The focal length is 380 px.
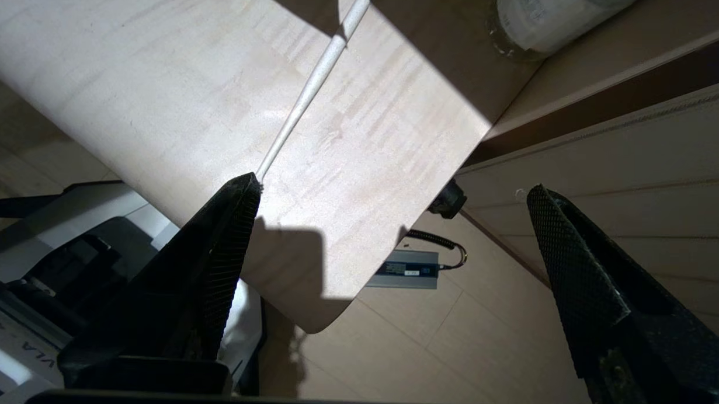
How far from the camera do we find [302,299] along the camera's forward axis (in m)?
0.26

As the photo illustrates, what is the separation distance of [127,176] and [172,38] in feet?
0.32

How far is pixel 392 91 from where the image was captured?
0.939ft

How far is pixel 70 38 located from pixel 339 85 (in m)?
0.17

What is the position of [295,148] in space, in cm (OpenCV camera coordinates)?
(-4.5, -3.8, 26.6)

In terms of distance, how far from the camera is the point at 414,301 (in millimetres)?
1067

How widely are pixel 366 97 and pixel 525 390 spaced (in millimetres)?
1138

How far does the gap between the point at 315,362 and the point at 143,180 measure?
84.5 cm

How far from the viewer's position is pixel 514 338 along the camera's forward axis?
111.7cm

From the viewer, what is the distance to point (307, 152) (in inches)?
10.53

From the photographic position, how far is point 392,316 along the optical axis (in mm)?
1033

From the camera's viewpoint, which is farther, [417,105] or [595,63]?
[417,105]

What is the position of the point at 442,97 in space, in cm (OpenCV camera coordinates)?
(6.6, -8.2, 29.6)

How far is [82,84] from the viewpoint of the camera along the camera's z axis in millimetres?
239

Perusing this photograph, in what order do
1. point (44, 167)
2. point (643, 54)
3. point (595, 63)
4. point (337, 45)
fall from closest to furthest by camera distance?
point (643, 54) < point (595, 63) < point (337, 45) < point (44, 167)

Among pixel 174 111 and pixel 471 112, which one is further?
pixel 471 112

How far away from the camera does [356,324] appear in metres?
1.01
